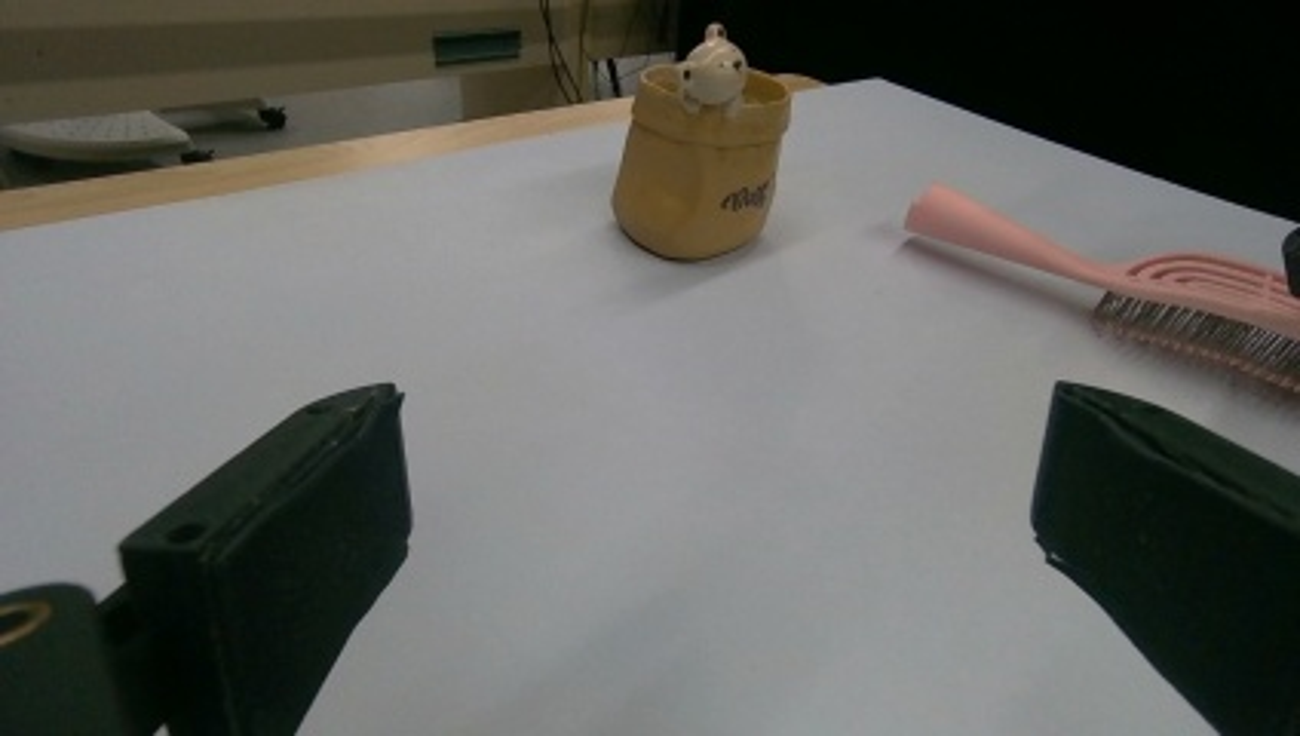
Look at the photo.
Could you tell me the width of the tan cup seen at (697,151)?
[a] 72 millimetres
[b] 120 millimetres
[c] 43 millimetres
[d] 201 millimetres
a
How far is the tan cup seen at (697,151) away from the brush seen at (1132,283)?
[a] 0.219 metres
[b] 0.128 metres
a
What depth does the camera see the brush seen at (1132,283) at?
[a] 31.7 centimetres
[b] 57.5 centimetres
a
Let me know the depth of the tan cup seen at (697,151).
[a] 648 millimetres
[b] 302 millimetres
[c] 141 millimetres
b
